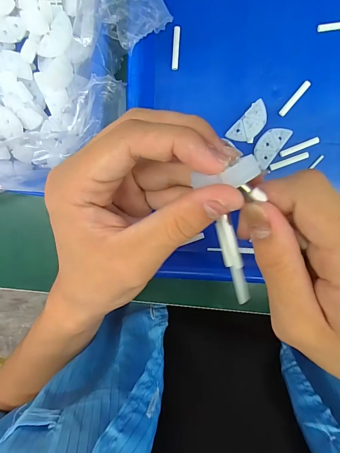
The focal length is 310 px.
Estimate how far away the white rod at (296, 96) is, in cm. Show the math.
Edges: (309, 81), (279, 115)
Physical size ≈ 3.9 cm
Size in pixels = √((309 − 279)² + (115 − 81)²) = 45 px
Distance from the camera = focal length × physical size ÷ size in pixels = 310 × 3.9 ÷ 45 = 26.9 cm
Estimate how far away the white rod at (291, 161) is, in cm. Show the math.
Edges: (270, 168), (309, 154)
Physical size ≈ 3.6 cm
Size in pixels = √((309 − 270)² + (168 − 154)²) = 41 px
Distance from the camera = focal length × physical size ÷ size in pixels = 310 × 3.6 ÷ 41 = 27.2 cm
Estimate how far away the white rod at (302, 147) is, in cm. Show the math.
Edges: (280, 155), (319, 139)
Physical size ≈ 3.7 cm
Size in pixels = √((319 − 280)² + (155 − 139)²) = 42 px
Distance from the camera = focal length × physical size ÷ size in pixels = 310 × 3.7 ÷ 42 = 27.3 cm
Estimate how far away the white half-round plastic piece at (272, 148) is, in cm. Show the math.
Edges: (290, 130), (261, 169)
Physical size ≈ 4.3 cm
Size in pixels = √((290 − 261)² + (169 − 130)²) = 49 px
Distance from the camera = focal length × physical size ÷ size in pixels = 310 × 4.3 ÷ 49 = 27.2 cm
